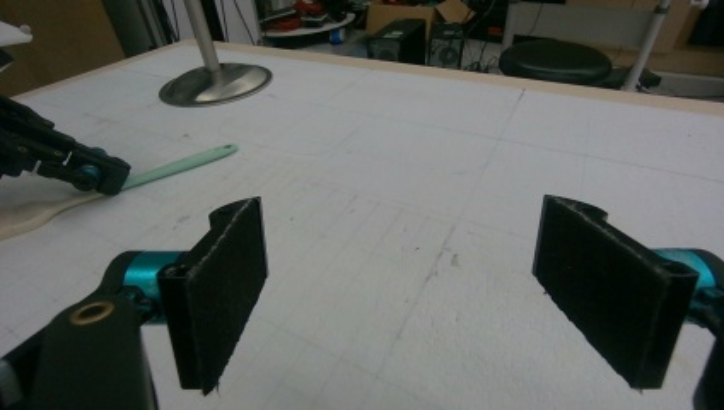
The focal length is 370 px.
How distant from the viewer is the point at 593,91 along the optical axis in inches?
16.46

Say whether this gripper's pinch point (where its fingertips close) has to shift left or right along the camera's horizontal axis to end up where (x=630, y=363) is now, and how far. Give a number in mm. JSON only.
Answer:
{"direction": "right", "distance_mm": 41}

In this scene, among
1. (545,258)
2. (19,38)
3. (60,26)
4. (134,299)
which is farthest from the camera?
(60,26)

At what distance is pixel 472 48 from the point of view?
8.004 ft

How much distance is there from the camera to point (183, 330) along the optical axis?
0.212ft

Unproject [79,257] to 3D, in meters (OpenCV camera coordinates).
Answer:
(-0.195, 0.036, 0.254)

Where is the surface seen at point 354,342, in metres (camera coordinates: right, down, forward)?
(-0.004, 0.072, 0.193)

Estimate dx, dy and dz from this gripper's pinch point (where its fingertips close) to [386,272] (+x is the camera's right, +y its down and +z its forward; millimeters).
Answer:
(7, 35, 116)

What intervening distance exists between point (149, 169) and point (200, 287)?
1.056 feet

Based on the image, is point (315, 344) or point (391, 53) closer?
point (315, 344)

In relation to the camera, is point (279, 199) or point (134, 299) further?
point (279, 199)

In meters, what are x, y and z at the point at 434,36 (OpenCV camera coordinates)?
(0.342, -0.788, 1.740)

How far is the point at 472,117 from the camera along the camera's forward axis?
38.5 centimetres

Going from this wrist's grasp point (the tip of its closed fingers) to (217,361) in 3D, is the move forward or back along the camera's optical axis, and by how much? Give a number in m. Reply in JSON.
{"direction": "back", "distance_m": 0.040}

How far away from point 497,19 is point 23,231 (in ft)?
9.351

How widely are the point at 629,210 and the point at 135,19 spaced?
243.8cm

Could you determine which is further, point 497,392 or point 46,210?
point 46,210

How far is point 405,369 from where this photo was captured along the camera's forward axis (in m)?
0.181

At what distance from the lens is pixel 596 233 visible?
0.077 metres

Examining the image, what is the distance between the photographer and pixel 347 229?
260 millimetres

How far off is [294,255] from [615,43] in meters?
1.967

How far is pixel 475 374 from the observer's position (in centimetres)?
17.7

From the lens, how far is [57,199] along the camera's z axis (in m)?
0.310

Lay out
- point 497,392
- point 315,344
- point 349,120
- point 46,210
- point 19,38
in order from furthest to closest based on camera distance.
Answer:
point 349,120
point 46,210
point 19,38
point 315,344
point 497,392

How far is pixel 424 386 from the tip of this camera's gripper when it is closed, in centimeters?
10.2

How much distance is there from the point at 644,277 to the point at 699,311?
0.48 inches

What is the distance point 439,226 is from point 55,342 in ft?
0.749
